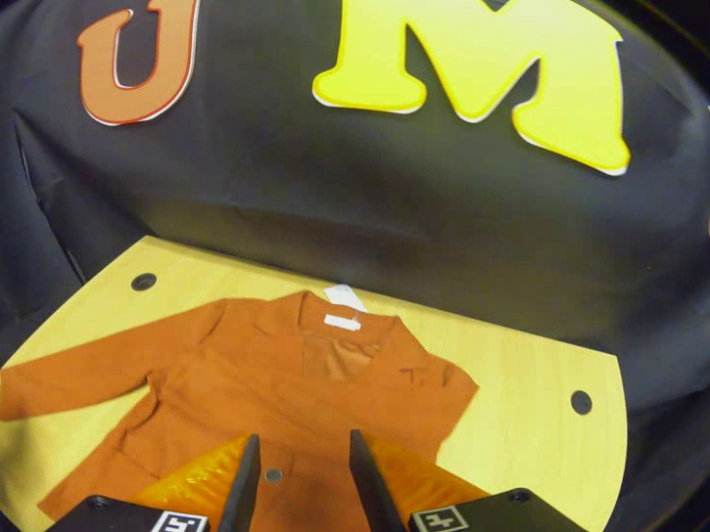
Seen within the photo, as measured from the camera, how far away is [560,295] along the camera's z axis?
42.6cm

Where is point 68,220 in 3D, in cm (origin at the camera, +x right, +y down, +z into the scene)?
(-72.2, -16.4, 55.0)

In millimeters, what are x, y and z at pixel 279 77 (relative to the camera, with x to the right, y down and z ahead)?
(-71, -242, 285)

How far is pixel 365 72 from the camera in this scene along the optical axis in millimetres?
269

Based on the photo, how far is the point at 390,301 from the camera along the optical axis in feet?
1.816

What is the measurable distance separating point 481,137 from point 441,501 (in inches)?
13.58

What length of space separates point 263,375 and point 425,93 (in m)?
0.434

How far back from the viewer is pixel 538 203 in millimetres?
327

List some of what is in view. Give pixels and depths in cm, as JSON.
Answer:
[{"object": "light wooden table", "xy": [537, 446], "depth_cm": 33.1}, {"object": "rust-orange garment", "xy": [301, 396], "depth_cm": 36.3}]

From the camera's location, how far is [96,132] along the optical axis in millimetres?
364

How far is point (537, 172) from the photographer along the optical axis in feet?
0.985

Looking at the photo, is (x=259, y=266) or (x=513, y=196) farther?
(x=259, y=266)

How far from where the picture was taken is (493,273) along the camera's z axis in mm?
435

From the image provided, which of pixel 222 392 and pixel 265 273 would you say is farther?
pixel 265 273

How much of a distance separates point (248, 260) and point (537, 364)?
0.602 m

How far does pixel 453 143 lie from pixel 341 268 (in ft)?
0.990

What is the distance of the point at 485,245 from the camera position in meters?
0.399

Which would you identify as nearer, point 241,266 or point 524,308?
point 524,308
